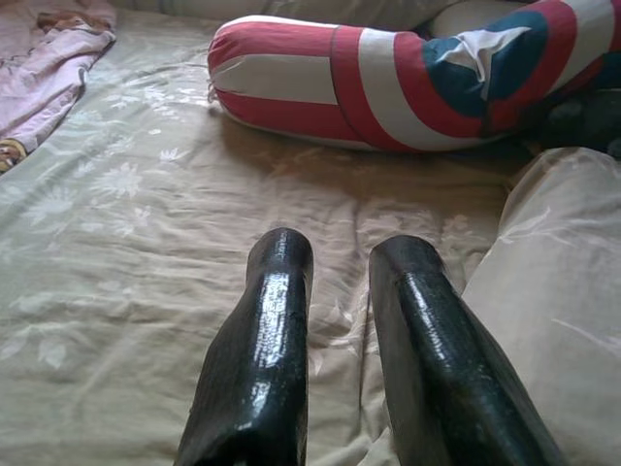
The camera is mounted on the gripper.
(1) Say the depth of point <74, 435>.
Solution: 13.4 inches.
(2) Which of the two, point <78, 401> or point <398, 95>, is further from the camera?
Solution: Point <398, 95>.
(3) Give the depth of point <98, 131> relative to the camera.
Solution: 28.2 inches.
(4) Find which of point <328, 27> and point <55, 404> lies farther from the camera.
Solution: Point <328, 27>.
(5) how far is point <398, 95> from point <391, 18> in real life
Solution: 24.3 inches.
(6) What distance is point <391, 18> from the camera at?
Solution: 43.4 inches.
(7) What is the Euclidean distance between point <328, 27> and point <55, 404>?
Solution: 25.5 inches.
